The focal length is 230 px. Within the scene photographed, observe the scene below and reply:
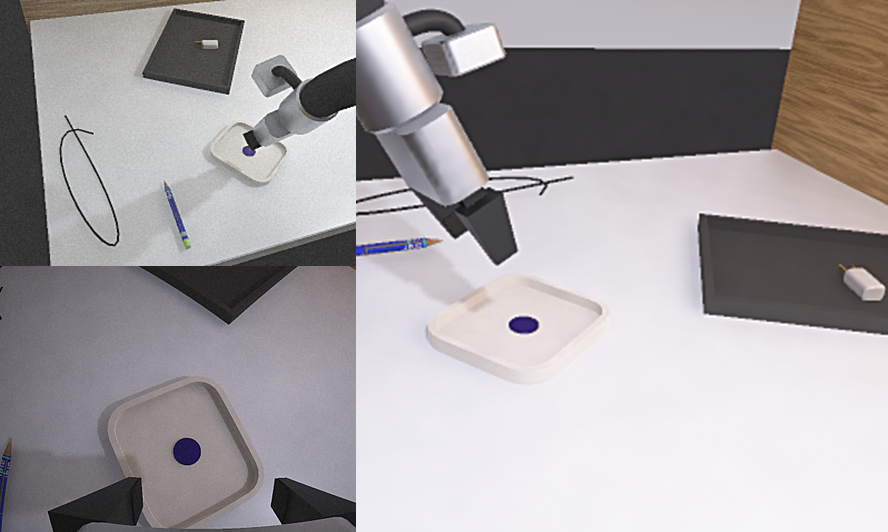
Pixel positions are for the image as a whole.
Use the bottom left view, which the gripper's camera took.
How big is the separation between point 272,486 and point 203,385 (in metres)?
0.121

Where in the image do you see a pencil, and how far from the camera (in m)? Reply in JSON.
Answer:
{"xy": [0, 503], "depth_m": 0.153}

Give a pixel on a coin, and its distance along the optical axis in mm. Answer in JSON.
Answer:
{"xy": [187, 451], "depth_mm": 197}

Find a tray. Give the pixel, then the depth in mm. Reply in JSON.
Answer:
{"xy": [172, 481], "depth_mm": 188}

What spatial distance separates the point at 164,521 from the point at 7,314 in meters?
0.316

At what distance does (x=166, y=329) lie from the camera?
9.82 inches

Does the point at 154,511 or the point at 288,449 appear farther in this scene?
the point at 288,449

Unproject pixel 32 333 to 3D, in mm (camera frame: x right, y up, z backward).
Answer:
(-173, 80, -229)

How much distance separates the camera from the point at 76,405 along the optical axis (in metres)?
0.206

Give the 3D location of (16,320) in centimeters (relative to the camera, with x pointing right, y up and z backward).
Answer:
(-20.7, 10.3, -23.4)

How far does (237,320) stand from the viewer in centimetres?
26.9

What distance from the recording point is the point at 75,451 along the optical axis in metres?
0.190

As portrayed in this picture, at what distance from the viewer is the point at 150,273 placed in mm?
283

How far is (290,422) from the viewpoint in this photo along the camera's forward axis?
22.6cm

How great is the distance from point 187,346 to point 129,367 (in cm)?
6.5

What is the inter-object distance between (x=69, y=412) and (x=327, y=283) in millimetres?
493

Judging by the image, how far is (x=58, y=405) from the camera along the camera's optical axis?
0.667ft

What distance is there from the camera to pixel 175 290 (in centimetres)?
27.5
